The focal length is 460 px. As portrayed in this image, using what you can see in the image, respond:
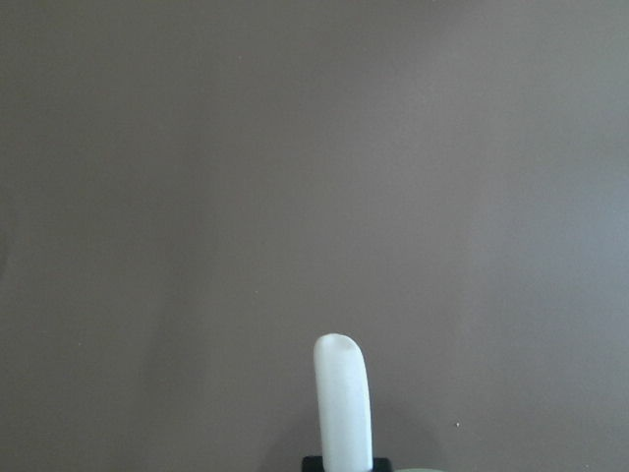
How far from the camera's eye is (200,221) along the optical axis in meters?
0.291

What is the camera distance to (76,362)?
10.31 inches

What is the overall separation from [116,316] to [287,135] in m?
0.159

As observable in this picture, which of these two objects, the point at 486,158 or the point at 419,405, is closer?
the point at 419,405

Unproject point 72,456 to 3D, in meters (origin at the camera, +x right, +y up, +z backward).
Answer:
(-0.136, -0.122, -0.254)

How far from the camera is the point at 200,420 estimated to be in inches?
10.78

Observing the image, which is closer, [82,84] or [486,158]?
[82,84]

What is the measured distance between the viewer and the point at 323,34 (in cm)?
33.2

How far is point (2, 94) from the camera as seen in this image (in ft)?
0.896

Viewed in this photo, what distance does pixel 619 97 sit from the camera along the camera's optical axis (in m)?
0.394

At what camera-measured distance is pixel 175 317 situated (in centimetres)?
27.9

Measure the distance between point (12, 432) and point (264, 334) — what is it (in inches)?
5.81

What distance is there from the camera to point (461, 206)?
1.113ft

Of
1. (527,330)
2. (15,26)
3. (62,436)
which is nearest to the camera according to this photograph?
(62,436)

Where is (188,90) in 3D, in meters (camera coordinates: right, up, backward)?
(-0.083, 0.097, -0.301)

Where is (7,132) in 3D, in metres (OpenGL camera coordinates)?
(-0.183, 0.063, -0.271)

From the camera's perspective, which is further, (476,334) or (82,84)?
(476,334)

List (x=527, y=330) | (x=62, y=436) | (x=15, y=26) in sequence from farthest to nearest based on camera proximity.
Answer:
(x=527, y=330), (x=15, y=26), (x=62, y=436)

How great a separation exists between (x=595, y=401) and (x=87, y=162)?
395mm

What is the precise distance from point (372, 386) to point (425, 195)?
0.140 meters

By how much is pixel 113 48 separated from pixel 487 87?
0.274 metres

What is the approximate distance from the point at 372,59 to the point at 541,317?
0.754 ft

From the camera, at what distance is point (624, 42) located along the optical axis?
40.4 centimetres
